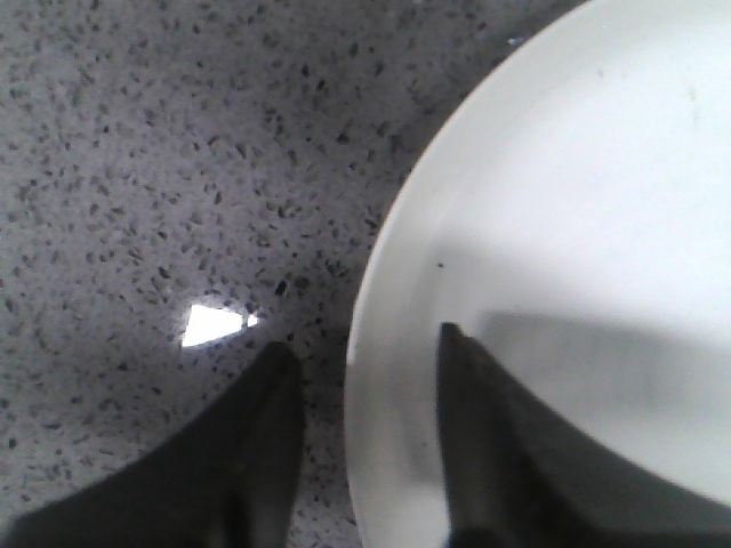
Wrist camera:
Checking: how far is the spot at pixel (35, 19) from my camera right now?

The spot at pixel (35, 19) sits about 12.9 centimeters away.

How far off is the spot at pixel (420, 257) from whoever took this picture?

Close to 12.5 centimeters.

What's the camera depth reading for the spot at pixel (70, 164)?

That's 13.0 centimeters.

Distance, the spot at pixel (331, 407) to the spot at pixel (420, 257)?

It comes to 4.2 centimeters.

What depth does the camera see the spot at pixel (331, 407) at?

Roughly 13.2 centimeters.

Depth estimate for the spot at pixel (374, 171), please.

13.0 centimeters.

